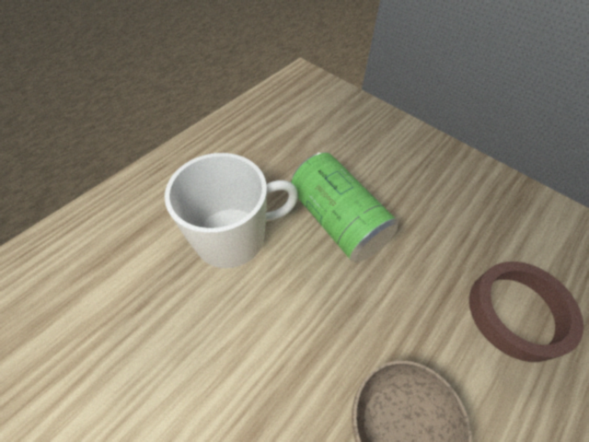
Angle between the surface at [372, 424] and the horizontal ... 0°
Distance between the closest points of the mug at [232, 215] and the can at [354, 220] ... 1.0 centimetres
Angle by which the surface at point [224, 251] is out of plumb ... 5°
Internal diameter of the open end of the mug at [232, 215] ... 8.9 centimetres
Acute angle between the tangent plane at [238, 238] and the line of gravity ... 4°
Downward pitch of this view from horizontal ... 57°
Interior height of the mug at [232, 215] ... 8.7 centimetres
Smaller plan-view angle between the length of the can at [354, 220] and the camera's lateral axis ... 56°
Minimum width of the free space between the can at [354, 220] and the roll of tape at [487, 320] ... 9.9 centimetres
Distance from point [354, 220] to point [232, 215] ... 15.6 centimetres
